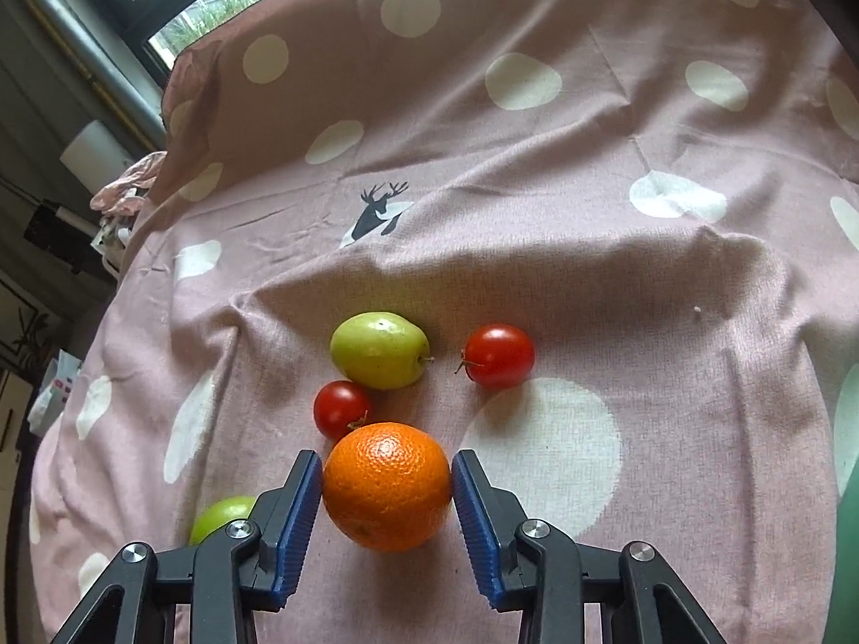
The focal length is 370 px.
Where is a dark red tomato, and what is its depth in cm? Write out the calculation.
Position in the image: (498, 355)
Edges: (498, 324), (498, 388)
Size in pixels = 388 - 324 = 64 px
Actual size ≈ 2.6 cm
Distance = focal length * actual size / size in pixels = 370 * 2.6 / 64 = 15.0 cm
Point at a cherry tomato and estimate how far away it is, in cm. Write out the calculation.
Position in the image: (341, 406)
Edges: (315, 422), (365, 392)
Size in pixels = sqrt((365 - 315)^2 + (422 - 392)^2) = 58 px
Actual size ≈ 2.6 cm
Distance = focal length * actual size / size in pixels = 370 * 2.6 / 58 = 16.6 cm
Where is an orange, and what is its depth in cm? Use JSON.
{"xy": [388, 474], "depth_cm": 10.5}
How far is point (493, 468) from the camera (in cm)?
13.9
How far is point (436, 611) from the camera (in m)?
0.118
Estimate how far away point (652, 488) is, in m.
0.107
